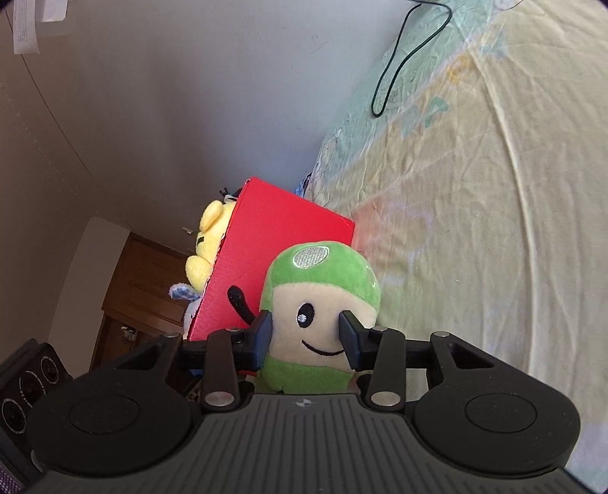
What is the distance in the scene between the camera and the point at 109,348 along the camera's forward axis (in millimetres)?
2417

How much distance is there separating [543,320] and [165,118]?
106.4cm

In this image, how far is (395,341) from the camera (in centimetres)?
8.6

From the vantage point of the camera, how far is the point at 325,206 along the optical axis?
1.530 ft

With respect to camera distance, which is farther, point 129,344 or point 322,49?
point 129,344

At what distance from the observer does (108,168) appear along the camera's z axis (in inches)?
51.10

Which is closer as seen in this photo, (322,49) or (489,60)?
(489,60)

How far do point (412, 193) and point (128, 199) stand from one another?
78.75 inches

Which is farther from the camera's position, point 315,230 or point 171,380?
point 315,230

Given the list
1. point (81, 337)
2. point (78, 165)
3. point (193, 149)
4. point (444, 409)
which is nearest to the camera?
point (444, 409)

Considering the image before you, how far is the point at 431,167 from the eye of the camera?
0.675 feet

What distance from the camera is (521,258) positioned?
104 millimetres

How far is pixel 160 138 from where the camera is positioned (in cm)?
94.4

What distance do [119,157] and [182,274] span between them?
5.865ft

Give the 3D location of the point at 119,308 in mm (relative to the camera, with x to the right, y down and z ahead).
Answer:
(-1953, 644, 2449)

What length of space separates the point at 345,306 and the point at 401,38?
1.656 feet

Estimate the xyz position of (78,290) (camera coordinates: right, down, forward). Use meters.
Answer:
(-2.475, 0.472, 2.322)

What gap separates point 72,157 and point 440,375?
2.008 m

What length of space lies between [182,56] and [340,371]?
79.5 centimetres

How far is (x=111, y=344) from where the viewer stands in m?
2.440

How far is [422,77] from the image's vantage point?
10.71 inches

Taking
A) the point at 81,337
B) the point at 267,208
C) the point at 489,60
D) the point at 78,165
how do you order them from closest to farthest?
the point at 489,60 → the point at 267,208 → the point at 78,165 → the point at 81,337

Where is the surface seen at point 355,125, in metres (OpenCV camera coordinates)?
(0.091, -0.224, 0.487)
